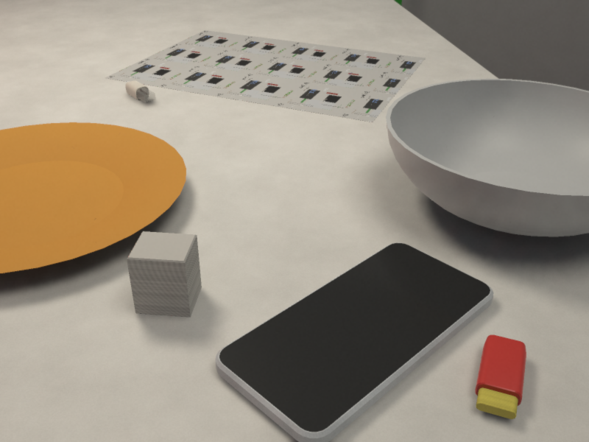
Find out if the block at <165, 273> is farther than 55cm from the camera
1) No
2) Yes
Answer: 1
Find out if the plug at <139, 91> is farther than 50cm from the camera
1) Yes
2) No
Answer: 1
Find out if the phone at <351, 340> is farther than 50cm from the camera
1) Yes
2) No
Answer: 2
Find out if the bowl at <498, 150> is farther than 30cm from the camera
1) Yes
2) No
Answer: 1
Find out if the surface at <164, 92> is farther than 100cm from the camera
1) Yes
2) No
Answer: 2
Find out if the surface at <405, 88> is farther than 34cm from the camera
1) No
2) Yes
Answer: 2
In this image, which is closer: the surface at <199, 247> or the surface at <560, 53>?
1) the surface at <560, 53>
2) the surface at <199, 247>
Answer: 2
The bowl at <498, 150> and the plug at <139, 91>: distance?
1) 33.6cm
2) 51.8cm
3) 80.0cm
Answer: 1
